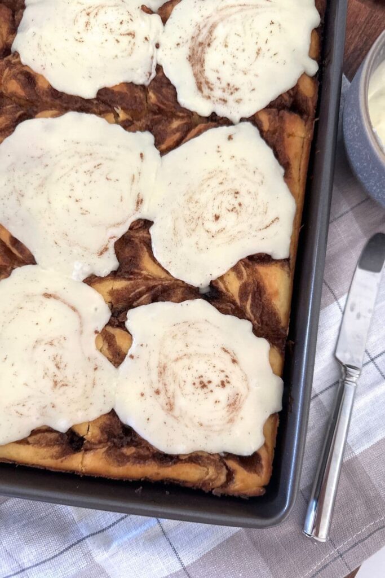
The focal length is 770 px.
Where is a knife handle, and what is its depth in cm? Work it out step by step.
Pixel: (331, 460)
Endpoints: (314, 537), (352, 368)
Size in pixels = sqrt((352 - 314)**2 + (537 - 368)**2) = 173 px
Actual size ~ 9.6 cm
Depth = focal length * actual size / size in pixels = 770 * 9.6 / 173 = 42.7 cm
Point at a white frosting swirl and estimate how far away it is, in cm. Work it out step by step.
Pixel: (196, 380)
Endpoints: (125, 323), (262, 427)
Size in pixels = sqrt((262 - 125)**2 + (427 - 323)**2) = 172 px
Actual size ~ 8.9 cm
Depth = focal length * actual size / size in pixels = 770 * 8.9 / 172 = 39.8 cm
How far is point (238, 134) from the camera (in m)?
0.418
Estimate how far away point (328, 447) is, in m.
0.432
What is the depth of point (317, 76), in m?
0.433
